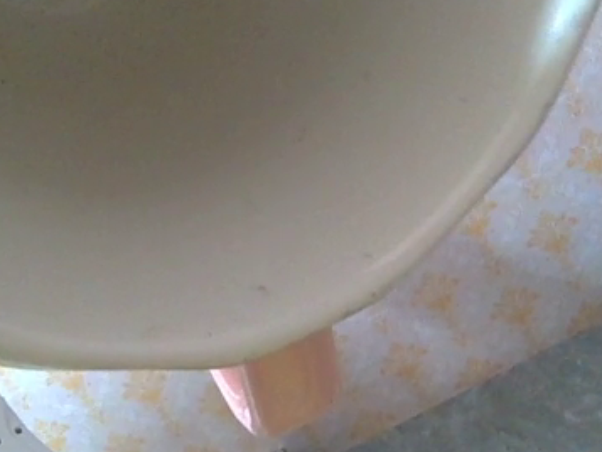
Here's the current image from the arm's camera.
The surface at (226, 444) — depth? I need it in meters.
Approximately 0.805 meters.

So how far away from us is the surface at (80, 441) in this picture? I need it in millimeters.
790 millimeters, roughly.

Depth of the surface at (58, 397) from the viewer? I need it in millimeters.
770 millimeters.

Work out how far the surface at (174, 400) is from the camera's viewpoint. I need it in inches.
It's about 30.8 inches away.

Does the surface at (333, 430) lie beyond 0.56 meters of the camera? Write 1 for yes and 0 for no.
1

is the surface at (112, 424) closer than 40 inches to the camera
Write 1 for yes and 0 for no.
1

